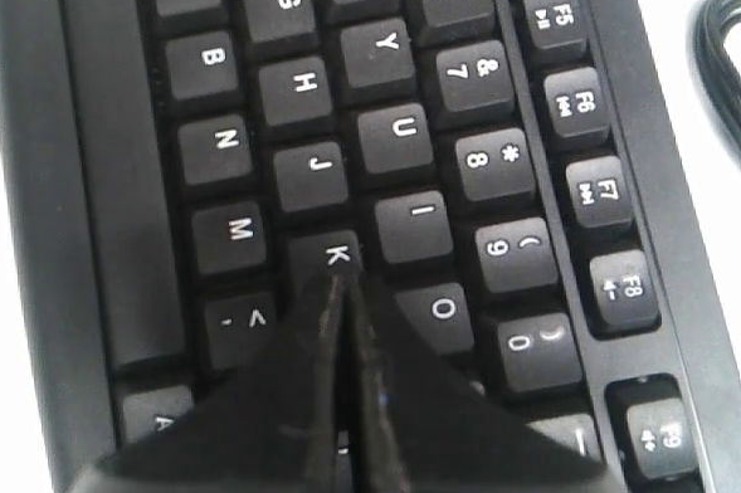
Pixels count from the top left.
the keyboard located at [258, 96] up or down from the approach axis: up
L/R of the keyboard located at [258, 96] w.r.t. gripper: left
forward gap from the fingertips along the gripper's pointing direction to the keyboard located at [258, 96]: 1.2 inches
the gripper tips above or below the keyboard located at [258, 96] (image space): below
